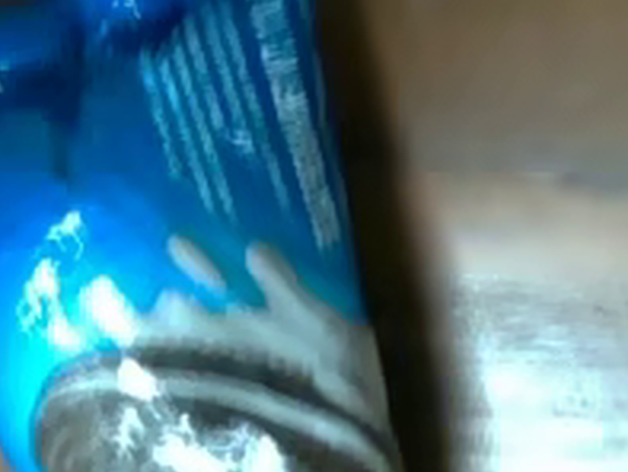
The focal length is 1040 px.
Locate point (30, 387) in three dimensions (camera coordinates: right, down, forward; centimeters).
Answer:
(-2.9, 1.6, 10.9)

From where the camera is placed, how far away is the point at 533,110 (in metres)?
0.12

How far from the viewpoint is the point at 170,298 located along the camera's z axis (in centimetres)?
10.5

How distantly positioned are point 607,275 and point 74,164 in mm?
63

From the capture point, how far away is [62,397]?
108 millimetres

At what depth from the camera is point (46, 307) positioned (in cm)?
10.6

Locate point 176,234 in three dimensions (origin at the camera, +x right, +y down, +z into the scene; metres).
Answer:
(-0.013, 0.000, 0.105)

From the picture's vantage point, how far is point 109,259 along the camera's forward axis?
10.4 centimetres

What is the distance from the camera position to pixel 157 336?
0.344ft

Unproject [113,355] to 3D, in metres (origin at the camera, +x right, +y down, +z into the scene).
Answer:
(-0.020, 0.012, 0.105)

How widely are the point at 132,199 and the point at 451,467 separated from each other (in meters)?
0.06

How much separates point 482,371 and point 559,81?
0.128 ft

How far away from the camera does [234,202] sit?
0.355ft

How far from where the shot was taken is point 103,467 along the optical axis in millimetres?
108

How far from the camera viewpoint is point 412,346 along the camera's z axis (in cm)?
13.5

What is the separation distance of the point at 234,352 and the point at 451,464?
4.7 centimetres

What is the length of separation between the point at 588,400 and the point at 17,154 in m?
0.07

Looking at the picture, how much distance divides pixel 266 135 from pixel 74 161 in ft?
0.06
